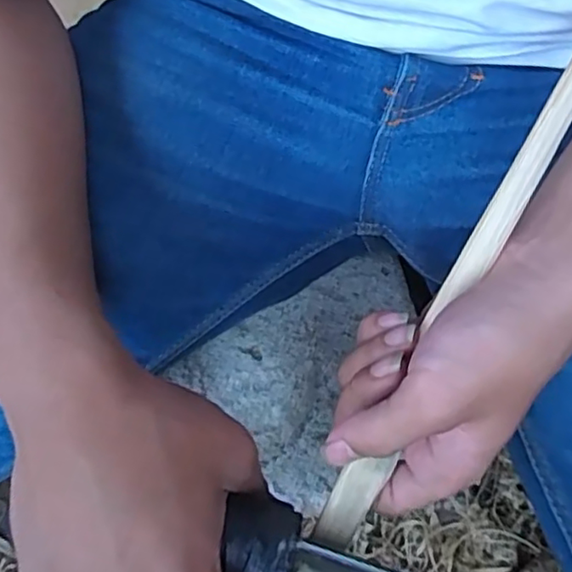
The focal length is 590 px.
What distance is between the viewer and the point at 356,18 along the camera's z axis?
0.903 feet

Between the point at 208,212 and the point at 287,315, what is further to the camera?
the point at 287,315

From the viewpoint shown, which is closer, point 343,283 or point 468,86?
point 468,86

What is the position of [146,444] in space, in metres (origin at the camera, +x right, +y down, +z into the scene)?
(-0.053, 0.057, 0.239)

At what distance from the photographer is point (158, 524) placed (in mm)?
235

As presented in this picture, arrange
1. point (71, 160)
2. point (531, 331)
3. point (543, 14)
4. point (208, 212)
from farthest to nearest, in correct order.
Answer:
point (208, 212)
point (71, 160)
point (543, 14)
point (531, 331)

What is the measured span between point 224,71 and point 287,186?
2.82 inches

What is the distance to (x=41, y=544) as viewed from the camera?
0.246 metres

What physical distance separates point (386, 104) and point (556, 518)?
0.785 feet

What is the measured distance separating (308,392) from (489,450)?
148mm

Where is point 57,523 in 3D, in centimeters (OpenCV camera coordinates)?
(-8.5, 8.4, 23.9)

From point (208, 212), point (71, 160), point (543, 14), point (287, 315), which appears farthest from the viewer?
point (287, 315)

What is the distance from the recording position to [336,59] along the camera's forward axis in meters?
0.289

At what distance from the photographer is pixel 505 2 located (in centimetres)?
24.7

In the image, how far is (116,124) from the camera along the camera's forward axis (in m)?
0.299

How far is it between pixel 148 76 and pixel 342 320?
198mm

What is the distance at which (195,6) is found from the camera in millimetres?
307

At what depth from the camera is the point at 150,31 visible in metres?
0.309

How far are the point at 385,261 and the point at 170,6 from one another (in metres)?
0.217

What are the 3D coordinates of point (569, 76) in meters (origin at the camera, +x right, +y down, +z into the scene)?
(0.121, -0.091, 0.242)

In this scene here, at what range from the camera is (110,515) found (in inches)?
9.15

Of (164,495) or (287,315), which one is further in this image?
(287,315)

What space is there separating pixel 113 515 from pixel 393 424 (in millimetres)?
108
